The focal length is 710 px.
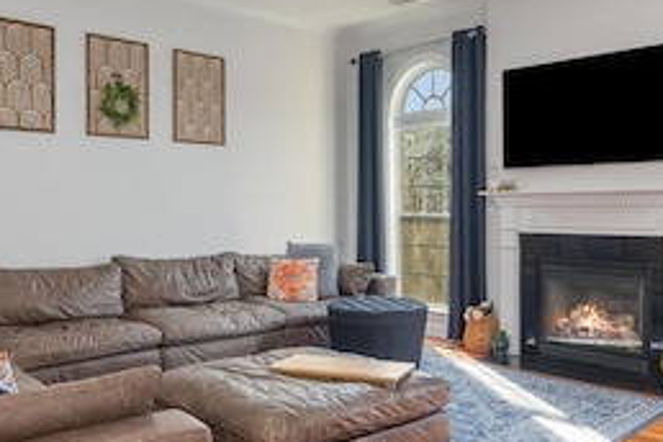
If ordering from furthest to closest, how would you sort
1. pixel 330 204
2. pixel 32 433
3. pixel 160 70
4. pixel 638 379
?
pixel 330 204, pixel 160 70, pixel 638 379, pixel 32 433

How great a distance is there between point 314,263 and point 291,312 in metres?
0.57

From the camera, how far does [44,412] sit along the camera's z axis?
6.20 feet

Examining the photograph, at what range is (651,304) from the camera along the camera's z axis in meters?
4.71

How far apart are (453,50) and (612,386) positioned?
2.91 m

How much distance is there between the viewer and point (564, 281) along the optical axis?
5.19 metres

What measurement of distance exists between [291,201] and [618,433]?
356cm

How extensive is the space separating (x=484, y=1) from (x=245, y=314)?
3.14 m

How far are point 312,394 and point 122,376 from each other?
100 cm

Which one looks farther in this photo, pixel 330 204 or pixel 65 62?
pixel 330 204

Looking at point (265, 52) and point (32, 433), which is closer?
point (32, 433)

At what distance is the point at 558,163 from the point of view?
16.9 feet

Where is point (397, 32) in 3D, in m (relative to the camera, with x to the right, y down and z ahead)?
(0.61, -1.75, 6.45)

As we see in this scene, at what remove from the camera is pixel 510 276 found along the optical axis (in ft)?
17.9

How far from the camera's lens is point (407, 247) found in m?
6.65

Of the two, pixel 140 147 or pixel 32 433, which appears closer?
pixel 32 433

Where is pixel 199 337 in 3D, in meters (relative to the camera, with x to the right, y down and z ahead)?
(-0.83, 0.73, 4.56)

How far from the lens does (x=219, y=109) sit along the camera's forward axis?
19.5 ft

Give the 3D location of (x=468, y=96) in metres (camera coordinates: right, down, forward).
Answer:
(1.14, -1.04, 5.79)

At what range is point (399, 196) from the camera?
21.8ft

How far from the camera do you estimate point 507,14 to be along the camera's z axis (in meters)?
5.43

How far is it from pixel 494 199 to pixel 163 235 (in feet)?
8.60

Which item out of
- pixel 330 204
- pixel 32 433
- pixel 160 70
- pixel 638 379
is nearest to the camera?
pixel 32 433
